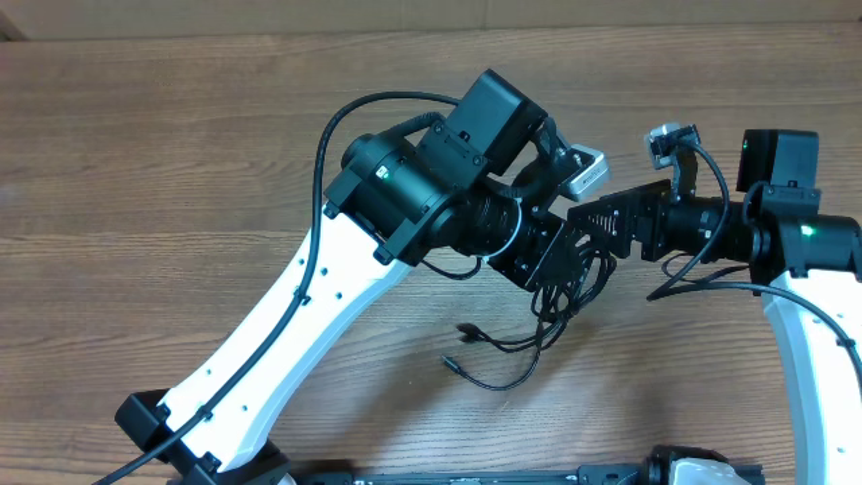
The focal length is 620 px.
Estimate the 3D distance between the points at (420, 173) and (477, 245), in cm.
12.0
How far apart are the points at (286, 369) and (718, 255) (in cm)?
43.1
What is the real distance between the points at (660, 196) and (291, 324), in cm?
39.8
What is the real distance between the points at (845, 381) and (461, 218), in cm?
29.5
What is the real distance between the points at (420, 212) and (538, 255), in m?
0.15
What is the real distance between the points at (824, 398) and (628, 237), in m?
0.23
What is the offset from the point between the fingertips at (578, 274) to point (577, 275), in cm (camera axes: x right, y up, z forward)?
-0.3, -0.1, -0.7
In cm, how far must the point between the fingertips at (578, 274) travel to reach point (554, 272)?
3.4
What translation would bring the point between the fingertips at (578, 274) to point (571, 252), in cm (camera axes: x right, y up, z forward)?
-1.3, 2.1, -2.9
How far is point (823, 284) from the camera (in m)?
0.47
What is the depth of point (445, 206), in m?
0.39
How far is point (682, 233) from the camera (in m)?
0.61
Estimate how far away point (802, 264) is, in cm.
47.5
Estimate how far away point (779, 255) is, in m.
0.48
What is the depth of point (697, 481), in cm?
62.2
